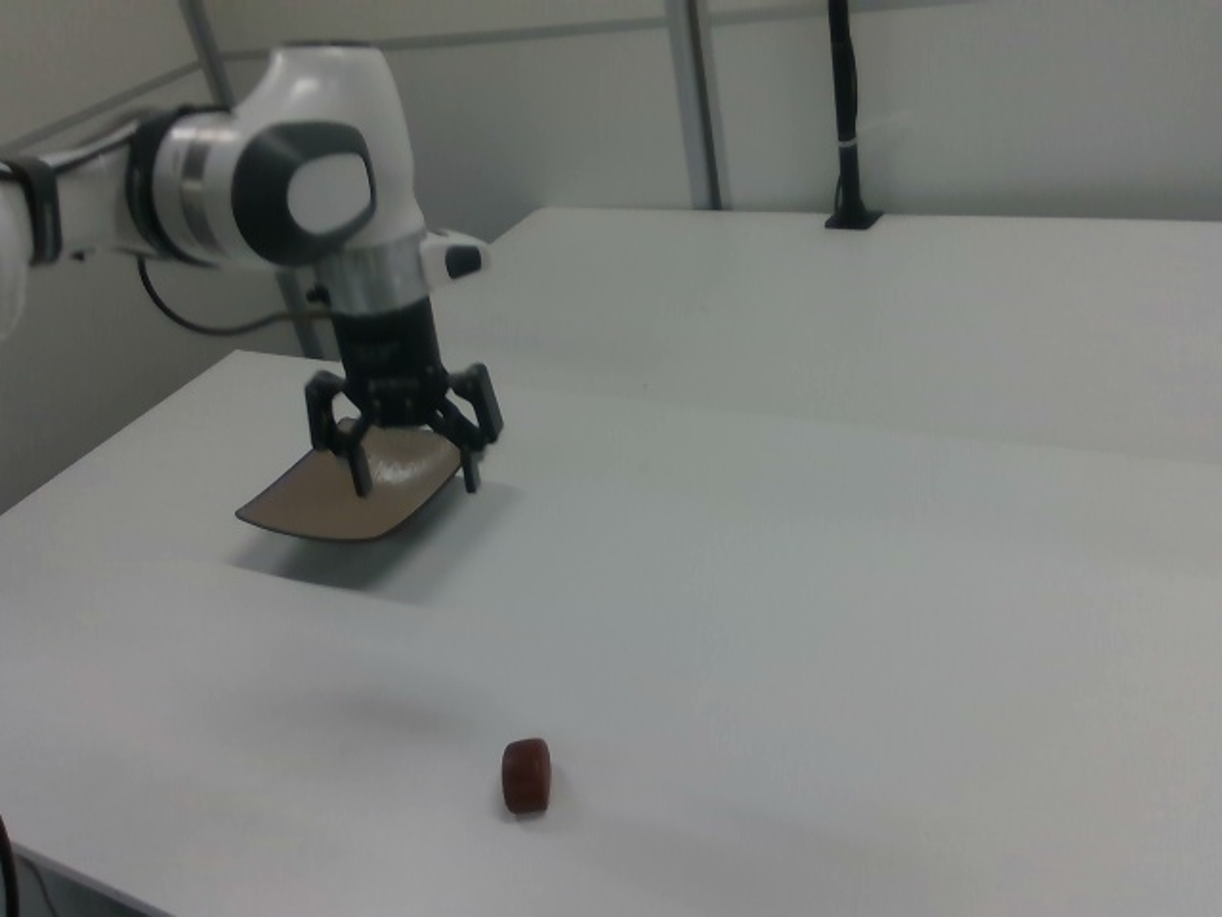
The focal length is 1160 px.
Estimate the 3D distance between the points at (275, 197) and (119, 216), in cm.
12.4
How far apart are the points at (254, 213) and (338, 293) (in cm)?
12.4
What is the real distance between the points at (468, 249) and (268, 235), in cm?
18.6
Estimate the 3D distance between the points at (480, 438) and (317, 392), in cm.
13.1
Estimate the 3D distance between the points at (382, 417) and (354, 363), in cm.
6.0
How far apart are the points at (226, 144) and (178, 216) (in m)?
0.058
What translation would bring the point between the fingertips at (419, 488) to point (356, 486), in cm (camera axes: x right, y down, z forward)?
-5.0, -0.2, -0.7
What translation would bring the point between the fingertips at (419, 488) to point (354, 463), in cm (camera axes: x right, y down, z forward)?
-5.0, -2.0, -1.7
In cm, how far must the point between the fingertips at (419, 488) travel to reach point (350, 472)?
5.7
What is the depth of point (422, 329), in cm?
86.8
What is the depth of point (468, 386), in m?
0.886
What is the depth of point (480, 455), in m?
0.933
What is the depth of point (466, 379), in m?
0.885
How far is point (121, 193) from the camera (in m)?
0.754
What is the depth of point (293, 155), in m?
0.719
